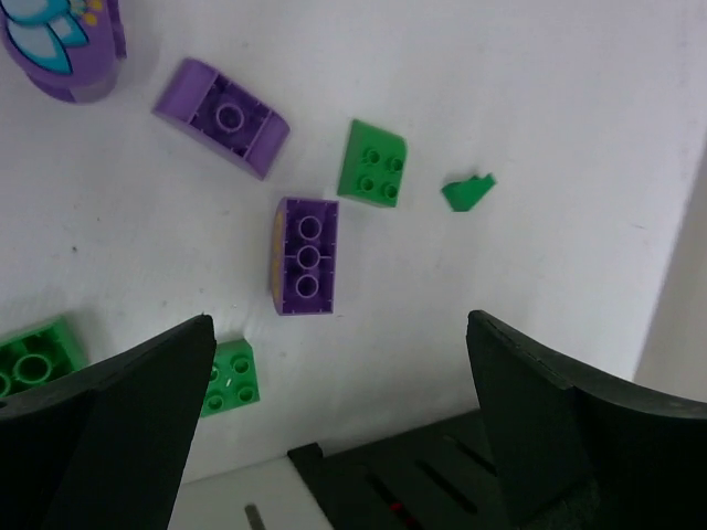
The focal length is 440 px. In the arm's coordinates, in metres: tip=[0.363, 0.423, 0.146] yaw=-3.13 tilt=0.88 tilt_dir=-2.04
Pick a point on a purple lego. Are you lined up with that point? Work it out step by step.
Purple lego: pixel (202, 102)
Spot straight below the gripper: (250, 283)
Gap right in the image ≈ -0.025 m
Gap up in the image ≈ 0.092 m
Image right, in the arm's axes = (cos(yaw), sin(yaw)) = (cos(-3.13), sin(-3.13)) = (-1.000, -0.012)
Image up, in the arm's axes = (-sin(yaw), cos(yaw)) = (0.012, -1.000)
Move = gap right · image right + gap up · image up = -0.025 · (-1.000, -0.012) + 0.092 · (0.012, -1.000) = (0.026, -0.092) m
Target = tip + move = (0.363, 0.423) + (0.026, -0.092) = (0.389, 0.331) m
Length of the move = √(0.026² + (-0.092)²) = 0.096 m
Lined up (within 0.02 m)? 0.096 ≥ 0.02, so no
